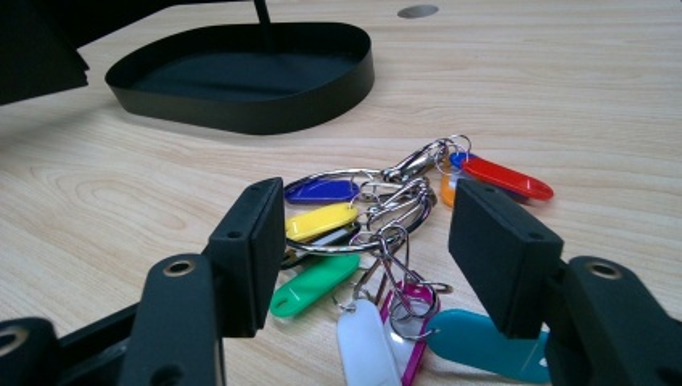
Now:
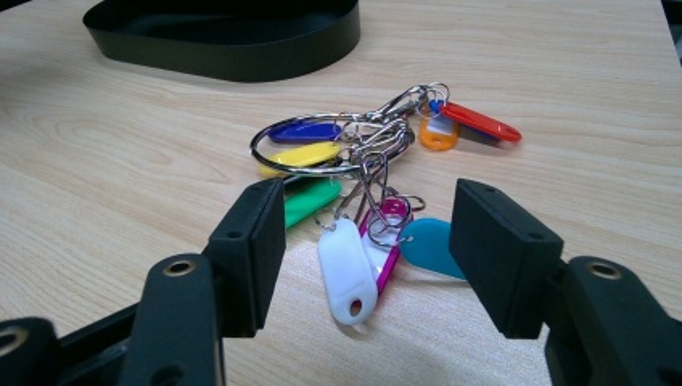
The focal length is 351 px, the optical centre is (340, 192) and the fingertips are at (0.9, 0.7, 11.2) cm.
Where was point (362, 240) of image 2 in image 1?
[384, 327]
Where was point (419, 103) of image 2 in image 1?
[438, 158]
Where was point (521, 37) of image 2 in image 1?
[544, 75]
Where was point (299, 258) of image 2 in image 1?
[317, 342]
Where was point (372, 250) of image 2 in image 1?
[395, 339]
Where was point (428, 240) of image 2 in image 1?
[457, 333]
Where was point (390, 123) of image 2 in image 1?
[409, 182]
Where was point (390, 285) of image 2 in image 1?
[416, 379]
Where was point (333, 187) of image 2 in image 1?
[352, 259]
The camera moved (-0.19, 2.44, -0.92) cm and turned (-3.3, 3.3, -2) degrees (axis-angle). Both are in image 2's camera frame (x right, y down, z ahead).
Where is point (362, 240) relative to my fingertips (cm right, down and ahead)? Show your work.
Match in image 1: (384, 327)
Lens distortion: small
With the camera's turn undone = (384, 327) rotated by (3.3, -3.3, 2) degrees = (359, 305)
Shift in y = 305 - 240 = 65 px
Pixels from centre = 305 - 192 = 113 px
Depth = (focal length * move down - pixels from centre * move ahead) / shift = (351 * 2.44 - 113 * (-0.92)) / 65 = (856.44 - (-103.96)) / 65 = 960.4 / 65 = 14.8 cm
Right of the camera = (x - centre x) * depth / focal length = (362 - 340) * 14.8 / 351 = 0.9 cm
Down from the camera = (y - centre y) * depth / focal length = (240 - 192) * 14.8 / 351 = 2.0 cm
From the fingertips = (right, down, depth) - fingertips = (0.9, 2.0, 14.8) - (0.9, 0.7, 11.2) = (0.0, 1.3, 3.6) cm
If I closed now, would that point be between the fingertips? no
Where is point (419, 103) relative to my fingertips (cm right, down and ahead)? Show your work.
Match in image 1: (438, 158)
Lens distortion: small
With the camera's turn undone = (438, 158) rotated by (3.3, -3.3, 2) degrees = (419, 141)
Shift in y = 141 - 103 = 38 px
Pixels from centre = 141 - 192 = -51 px
Depth = (focal length * move down - pixels from centre * move ahead) / shift = (351 * 2.44 - (-51) * (-0.92)) / 38 = (856.44 - 46.92) / 38 = 809.52 / 38 = 21.3 cm
Right of the camera = (x - centre x) * depth / focal length = (419 - 340) * 21.3 / 351 = 4.8 cm
Down from the camera = (y - centre y) * depth / focal length = (103 - 192) * 21.3 / 351 = -5.4 cm
From the fingertips = (right, down, depth) - fingertips = (4.8, -5.4, 21.3) - (0.9, 0.7, 11.2) = (3.9, -6.1, 10.1) cm
If I closed now, would that point be between the fingertips? no
